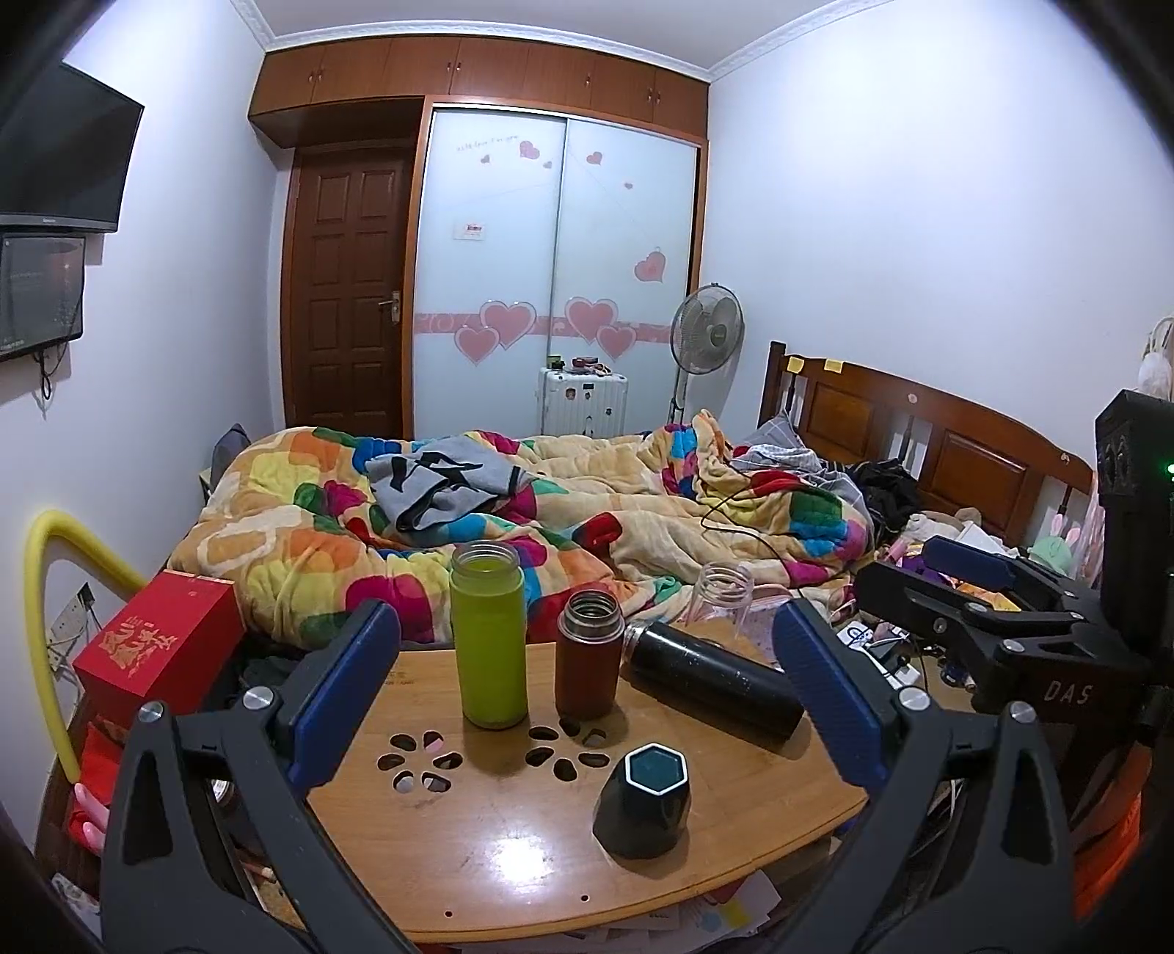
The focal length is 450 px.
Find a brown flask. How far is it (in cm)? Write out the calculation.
Position in the image: (588, 664)
Edges: (556, 652), (620, 658)
Size in the image = √((620 - 556)² + (658 - 652)²) = 64 px
Real size ≈ 5.5 cm
Distance from the camera = focal length × real size / size in the image = 450 × 5.5 / 64 = 38.7 cm
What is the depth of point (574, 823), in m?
0.279
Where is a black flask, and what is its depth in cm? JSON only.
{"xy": [712, 690], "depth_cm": 38.6}
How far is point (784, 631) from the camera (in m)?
0.114
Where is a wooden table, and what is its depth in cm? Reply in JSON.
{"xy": [513, 851], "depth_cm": 24.7}
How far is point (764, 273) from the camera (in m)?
1.766
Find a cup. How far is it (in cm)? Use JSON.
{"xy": [645, 801], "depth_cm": 23.3}
